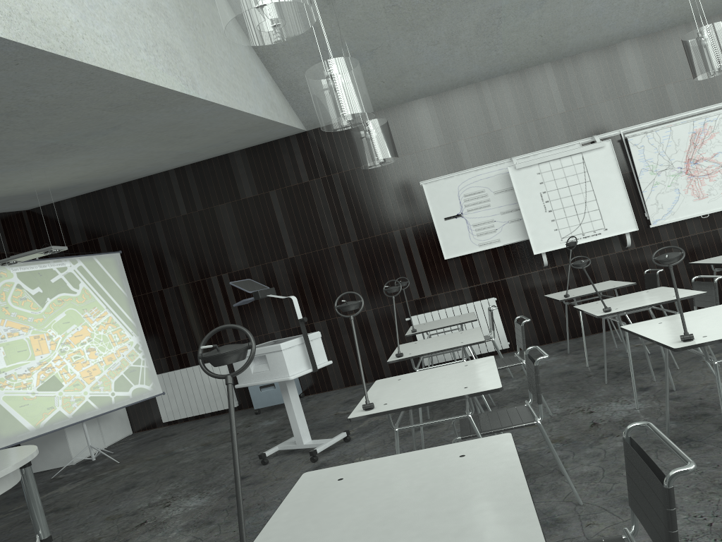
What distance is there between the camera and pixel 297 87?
277 inches

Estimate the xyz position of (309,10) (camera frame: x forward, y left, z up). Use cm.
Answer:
(250, 21, 104)

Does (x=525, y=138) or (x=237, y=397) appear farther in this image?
(x=237, y=397)

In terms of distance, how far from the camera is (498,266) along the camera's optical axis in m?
7.56

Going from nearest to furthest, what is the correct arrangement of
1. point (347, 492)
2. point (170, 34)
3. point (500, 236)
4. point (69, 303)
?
point (347, 492) < point (170, 34) < point (69, 303) < point (500, 236)

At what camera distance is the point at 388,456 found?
6.71 feet

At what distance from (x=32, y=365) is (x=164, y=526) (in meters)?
3.18

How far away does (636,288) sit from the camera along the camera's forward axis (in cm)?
732

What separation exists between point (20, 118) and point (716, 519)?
3927mm

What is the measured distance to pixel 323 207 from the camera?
7.88 m

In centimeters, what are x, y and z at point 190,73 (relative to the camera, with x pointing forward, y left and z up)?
(419, 115, 132)

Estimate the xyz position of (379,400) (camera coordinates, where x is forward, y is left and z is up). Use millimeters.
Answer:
(3030, -91, -627)

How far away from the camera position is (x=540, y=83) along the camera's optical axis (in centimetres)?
751

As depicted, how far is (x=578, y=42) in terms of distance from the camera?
725 cm

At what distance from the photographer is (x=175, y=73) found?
3917 millimetres

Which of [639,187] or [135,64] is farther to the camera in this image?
[639,187]

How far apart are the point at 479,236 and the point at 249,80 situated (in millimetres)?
3318

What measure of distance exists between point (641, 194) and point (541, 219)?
1207 mm

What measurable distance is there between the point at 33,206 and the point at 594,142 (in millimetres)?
7168

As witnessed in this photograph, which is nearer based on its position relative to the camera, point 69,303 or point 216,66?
point 216,66

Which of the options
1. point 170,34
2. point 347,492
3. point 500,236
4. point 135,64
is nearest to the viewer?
point 347,492

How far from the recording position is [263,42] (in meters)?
2.57

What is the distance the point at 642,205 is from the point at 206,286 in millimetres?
5453
